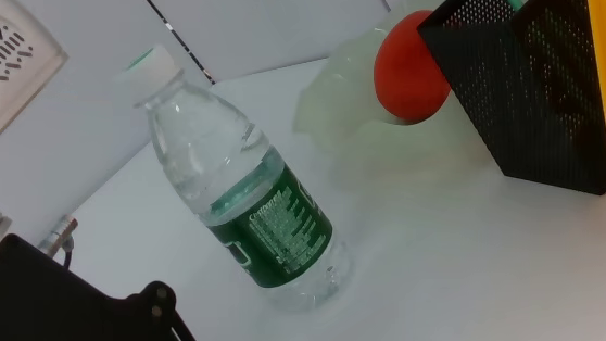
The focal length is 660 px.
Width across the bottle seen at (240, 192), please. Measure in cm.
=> 6 centimetres
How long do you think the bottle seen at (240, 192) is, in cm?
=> 18 centimetres
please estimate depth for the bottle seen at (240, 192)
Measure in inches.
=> 14 inches
